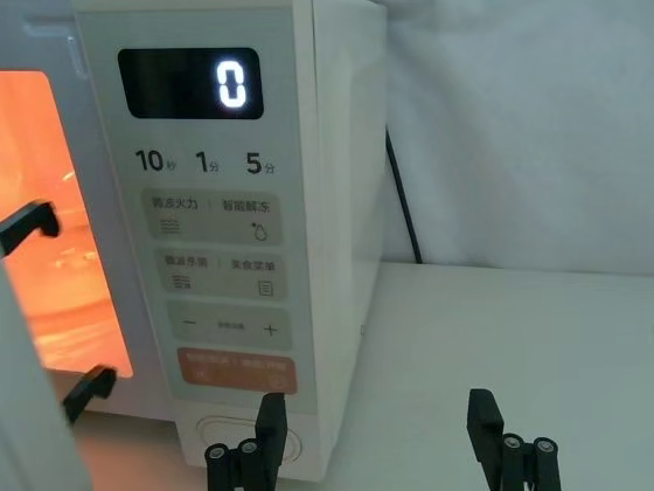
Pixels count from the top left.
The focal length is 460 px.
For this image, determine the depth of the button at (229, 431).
234mm.
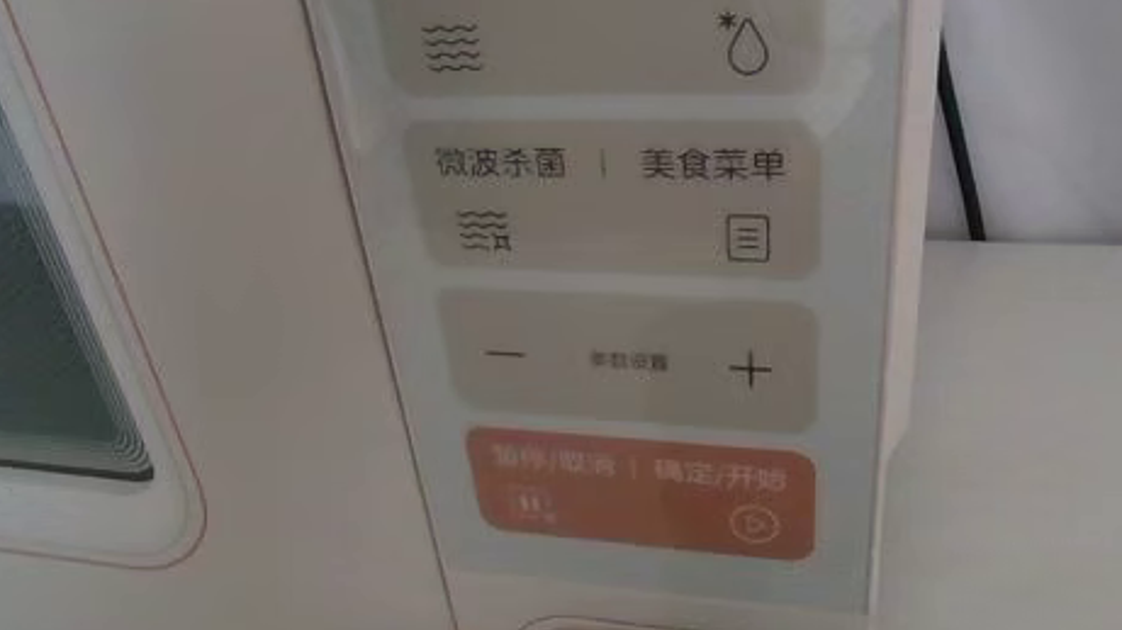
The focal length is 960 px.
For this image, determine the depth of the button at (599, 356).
144mm.
